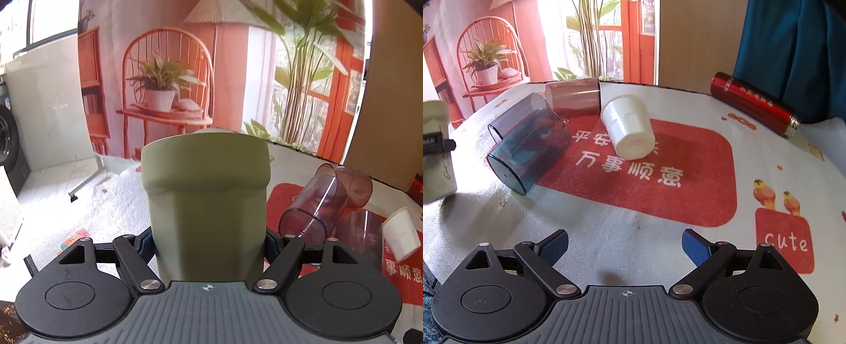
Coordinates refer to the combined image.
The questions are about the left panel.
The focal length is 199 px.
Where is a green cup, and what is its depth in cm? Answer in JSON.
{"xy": [206, 206], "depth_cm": 9.1}
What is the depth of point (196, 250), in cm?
9.3
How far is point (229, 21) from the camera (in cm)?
47.8
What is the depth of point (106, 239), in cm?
21.6
